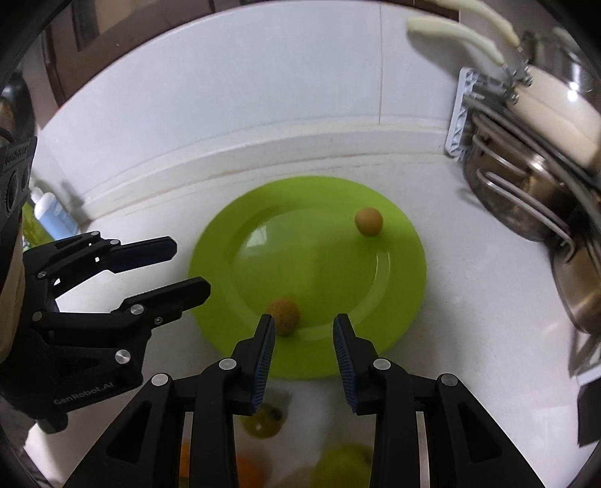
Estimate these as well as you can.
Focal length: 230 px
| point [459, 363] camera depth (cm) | 15 |
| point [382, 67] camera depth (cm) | 22 |
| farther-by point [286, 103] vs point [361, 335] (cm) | 11 |
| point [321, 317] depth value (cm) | 18 |
